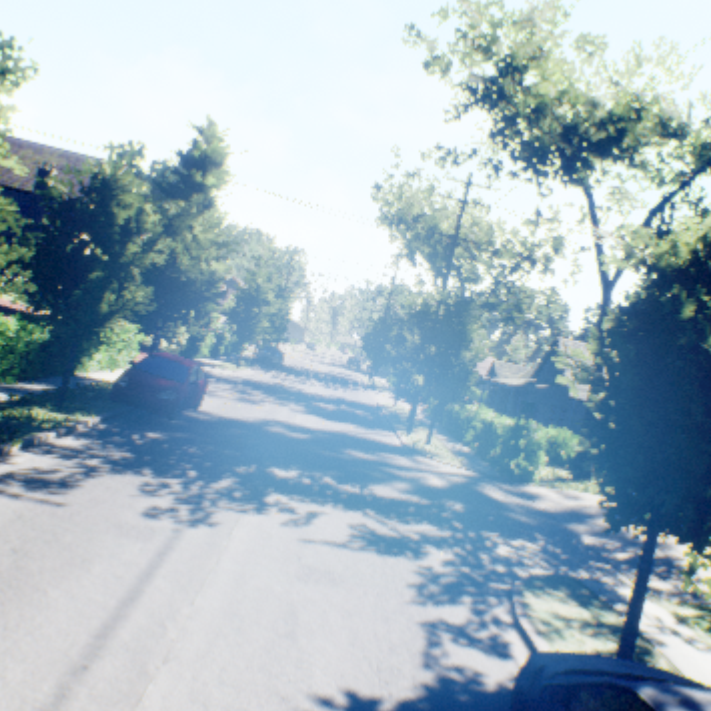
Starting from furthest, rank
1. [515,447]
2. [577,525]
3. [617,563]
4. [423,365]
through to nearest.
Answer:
[423,365]
[515,447]
[577,525]
[617,563]

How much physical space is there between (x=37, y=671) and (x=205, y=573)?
3.00 meters

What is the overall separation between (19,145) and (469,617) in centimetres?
5185

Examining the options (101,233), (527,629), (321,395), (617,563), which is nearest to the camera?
(527,629)

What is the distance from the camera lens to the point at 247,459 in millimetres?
15987

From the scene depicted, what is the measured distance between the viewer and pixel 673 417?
7506 millimetres

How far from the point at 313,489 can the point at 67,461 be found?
5168mm

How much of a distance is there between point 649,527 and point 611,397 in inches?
70.7

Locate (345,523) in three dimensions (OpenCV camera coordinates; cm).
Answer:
(-19, 319, 1247)

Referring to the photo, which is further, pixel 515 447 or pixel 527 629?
pixel 515 447

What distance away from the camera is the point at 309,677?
668 centimetres

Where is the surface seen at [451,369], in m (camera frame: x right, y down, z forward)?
(3.90, 0.53, 26.08)

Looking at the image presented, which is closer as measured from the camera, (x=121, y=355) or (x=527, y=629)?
(x=527, y=629)

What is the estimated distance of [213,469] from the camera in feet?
46.4

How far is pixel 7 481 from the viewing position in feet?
33.6

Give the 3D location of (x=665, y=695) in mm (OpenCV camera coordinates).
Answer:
(2085, 2276, 4451)

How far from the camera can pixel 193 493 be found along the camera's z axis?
12.0m

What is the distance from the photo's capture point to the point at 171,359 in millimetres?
19906

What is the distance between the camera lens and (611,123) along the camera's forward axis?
2570cm

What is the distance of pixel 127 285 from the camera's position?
637 inches

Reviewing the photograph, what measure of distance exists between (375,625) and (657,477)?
4107 mm

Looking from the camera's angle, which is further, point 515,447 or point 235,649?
point 515,447

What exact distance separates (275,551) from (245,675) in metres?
3.63
